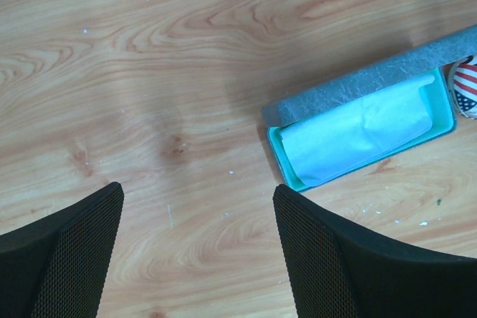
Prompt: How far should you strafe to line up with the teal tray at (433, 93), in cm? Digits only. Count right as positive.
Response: 21.0

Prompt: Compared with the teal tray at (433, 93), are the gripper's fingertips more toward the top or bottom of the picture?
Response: bottom

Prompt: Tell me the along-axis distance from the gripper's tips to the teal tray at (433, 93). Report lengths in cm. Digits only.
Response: 13.7

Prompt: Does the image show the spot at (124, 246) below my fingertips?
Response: yes

